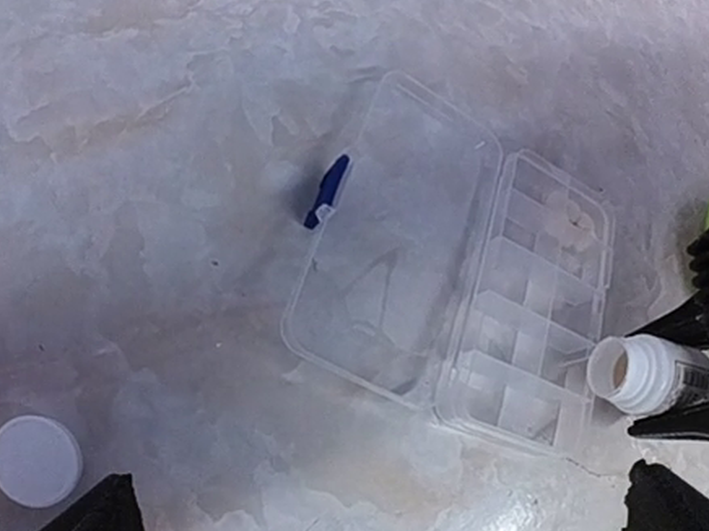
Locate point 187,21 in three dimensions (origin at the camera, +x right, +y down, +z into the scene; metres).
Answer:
(-0.073, -0.105, 0.227)

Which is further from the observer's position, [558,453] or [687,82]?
[687,82]

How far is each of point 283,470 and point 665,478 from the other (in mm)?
134

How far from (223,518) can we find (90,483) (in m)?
0.045

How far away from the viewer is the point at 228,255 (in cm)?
20.4

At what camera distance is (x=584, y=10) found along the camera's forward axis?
1.138 ft

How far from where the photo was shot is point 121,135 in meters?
0.201

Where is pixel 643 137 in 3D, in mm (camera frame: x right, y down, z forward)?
(181, -79, 324)

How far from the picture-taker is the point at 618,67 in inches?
13.33

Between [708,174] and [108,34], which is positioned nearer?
[108,34]

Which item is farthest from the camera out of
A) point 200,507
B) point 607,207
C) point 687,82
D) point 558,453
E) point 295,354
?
point 687,82

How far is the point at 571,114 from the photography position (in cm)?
30.1

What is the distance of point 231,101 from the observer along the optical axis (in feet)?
0.734

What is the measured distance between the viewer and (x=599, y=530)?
22.6 cm

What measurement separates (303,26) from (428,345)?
15.3 centimetres

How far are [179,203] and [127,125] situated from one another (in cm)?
3.8

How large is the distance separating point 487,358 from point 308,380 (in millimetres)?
77

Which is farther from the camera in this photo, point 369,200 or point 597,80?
point 597,80

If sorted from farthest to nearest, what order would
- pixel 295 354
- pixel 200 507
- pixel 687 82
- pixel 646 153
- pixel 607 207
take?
pixel 687 82, pixel 646 153, pixel 607 207, pixel 295 354, pixel 200 507

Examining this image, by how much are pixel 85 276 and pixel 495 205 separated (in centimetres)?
17.7

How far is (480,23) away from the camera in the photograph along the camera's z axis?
0.973ft

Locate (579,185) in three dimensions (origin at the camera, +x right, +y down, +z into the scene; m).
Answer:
(0.118, -0.041, 0.285)

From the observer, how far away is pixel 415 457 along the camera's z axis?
0.207 meters
